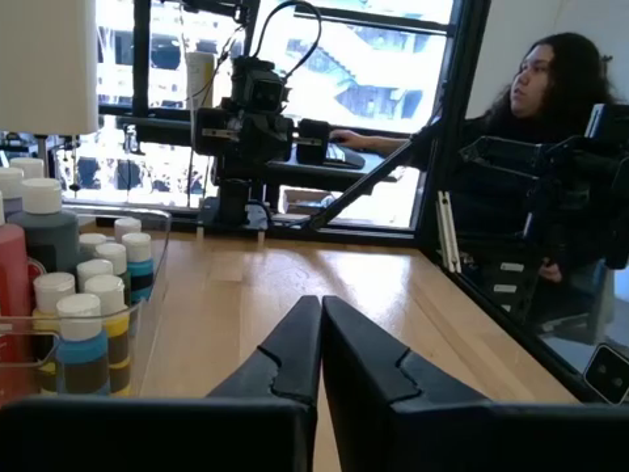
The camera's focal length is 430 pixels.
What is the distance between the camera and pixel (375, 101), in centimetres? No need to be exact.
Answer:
Roughly 319 centimetres
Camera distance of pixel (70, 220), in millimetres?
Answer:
Roughly 315 millimetres
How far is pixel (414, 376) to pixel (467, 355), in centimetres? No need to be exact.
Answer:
Roughly 45 centimetres
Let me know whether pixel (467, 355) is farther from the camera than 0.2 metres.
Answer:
Yes
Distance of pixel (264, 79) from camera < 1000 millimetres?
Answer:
Yes
